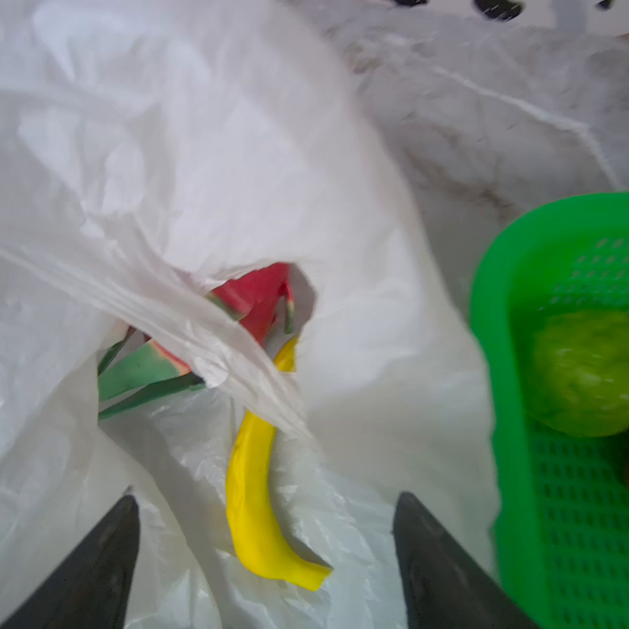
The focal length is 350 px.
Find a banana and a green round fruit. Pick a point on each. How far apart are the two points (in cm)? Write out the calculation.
Banana: pixel (266, 555), depth ≈ 21.1 cm
Green round fruit: pixel (595, 378), depth ≈ 17.6 cm
Offset in the image plane ≈ 19.6 cm
Depth offset = 21.1 - 17.6 = 3.5 cm
Distance = √(offset in the image plane² + depth offset²) = √(19.6² + 3.5²) = 19.9 cm
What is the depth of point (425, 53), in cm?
36.4
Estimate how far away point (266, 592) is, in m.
0.217
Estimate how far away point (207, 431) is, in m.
0.261
